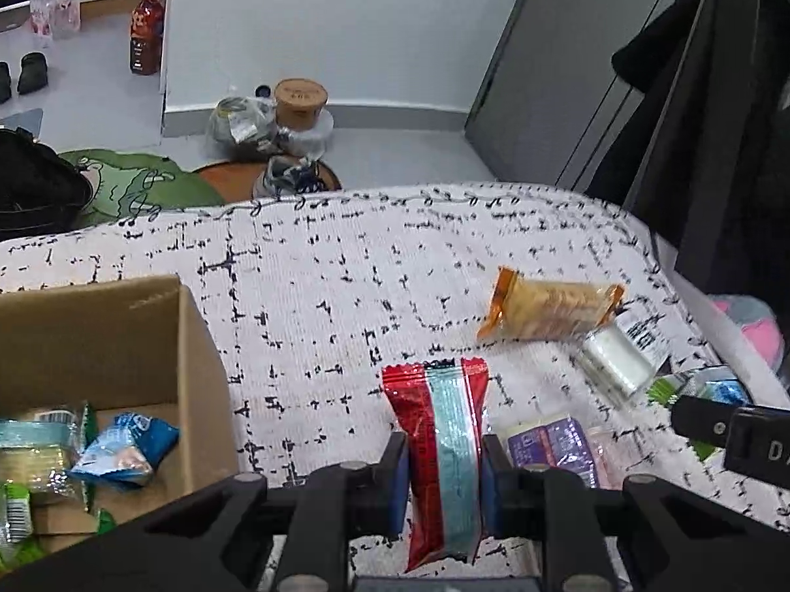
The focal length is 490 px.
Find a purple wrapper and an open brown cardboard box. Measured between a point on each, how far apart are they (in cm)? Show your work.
Purple wrapper: pixel (549, 442), depth ≈ 26.1 cm
Open brown cardboard box: pixel (189, 352), depth ≈ 16.3 cm
Offset in the image plane ≈ 16.2 cm
Depth offset = 26.1 − 16.3 = 9.8 cm
Straight-line distance = √(offset in the image plane² + depth offset²) = √(16.2² + 9.8²) = 18.9 cm
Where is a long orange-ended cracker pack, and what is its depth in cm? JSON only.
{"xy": [549, 304], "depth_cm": 30.2}
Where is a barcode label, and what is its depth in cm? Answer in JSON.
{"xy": [643, 335], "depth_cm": 33.9}
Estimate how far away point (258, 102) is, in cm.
102.2
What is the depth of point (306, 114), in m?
1.064
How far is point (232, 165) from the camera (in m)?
1.046
